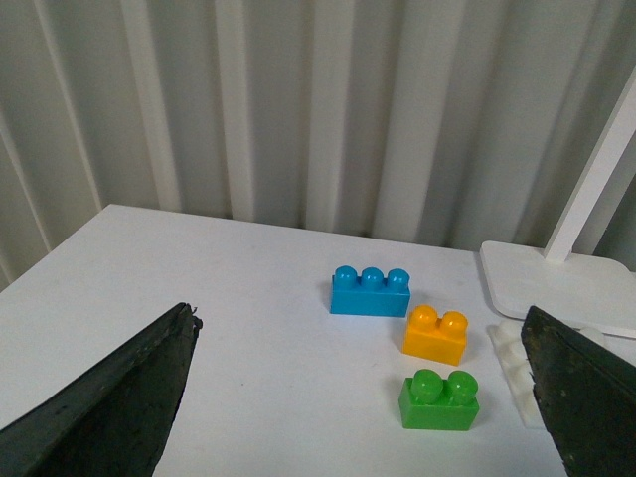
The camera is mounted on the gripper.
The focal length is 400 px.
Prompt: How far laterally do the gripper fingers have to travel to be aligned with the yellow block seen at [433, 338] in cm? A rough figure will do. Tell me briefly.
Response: Roughly 12 centimetres right for the yellow block seen at [433, 338].

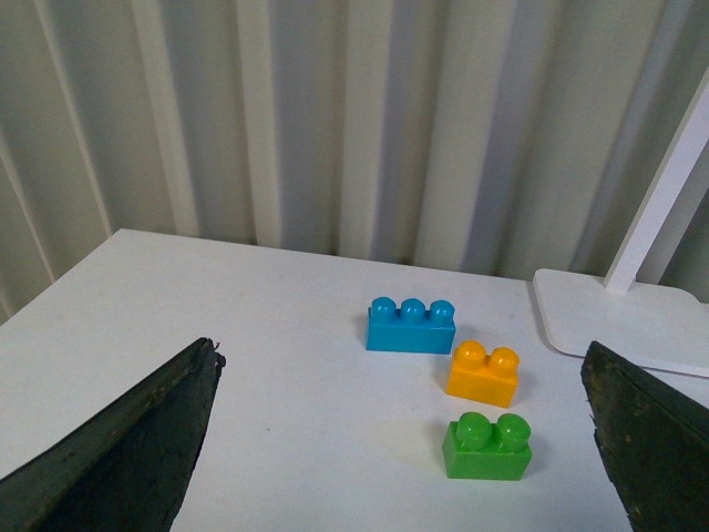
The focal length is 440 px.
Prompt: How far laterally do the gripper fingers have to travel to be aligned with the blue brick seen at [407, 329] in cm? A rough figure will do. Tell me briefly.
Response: Roughly 5 centimetres right for the blue brick seen at [407, 329].

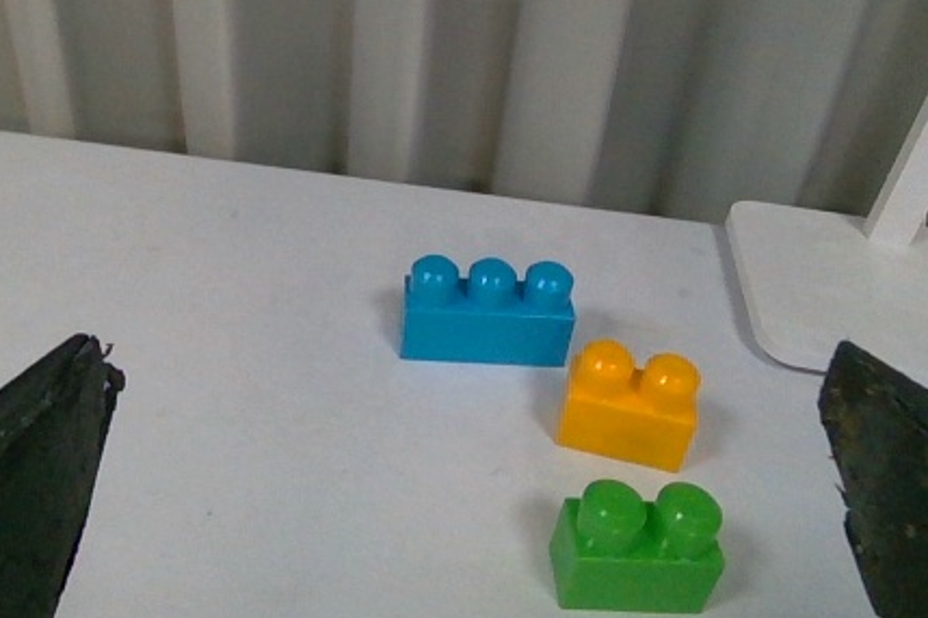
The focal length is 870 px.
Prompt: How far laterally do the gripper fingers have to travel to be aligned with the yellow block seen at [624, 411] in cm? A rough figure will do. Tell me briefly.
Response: Roughly 12 centimetres right for the yellow block seen at [624, 411].

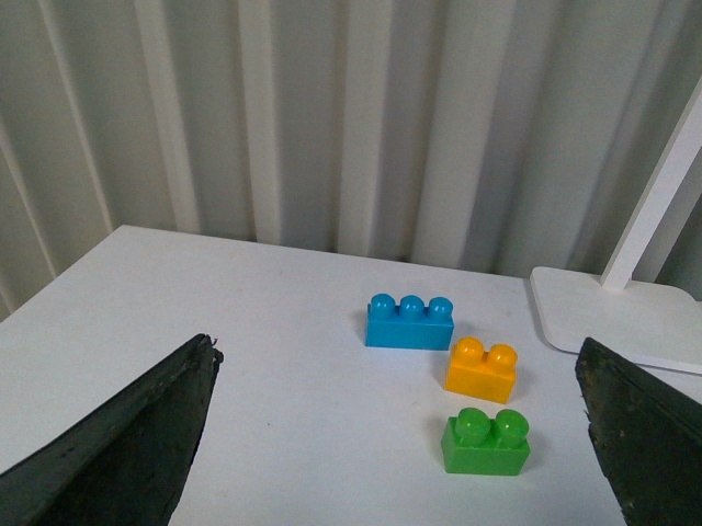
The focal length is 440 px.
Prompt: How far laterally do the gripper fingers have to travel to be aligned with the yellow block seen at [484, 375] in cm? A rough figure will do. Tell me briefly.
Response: Roughly 12 centimetres right for the yellow block seen at [484, 375].

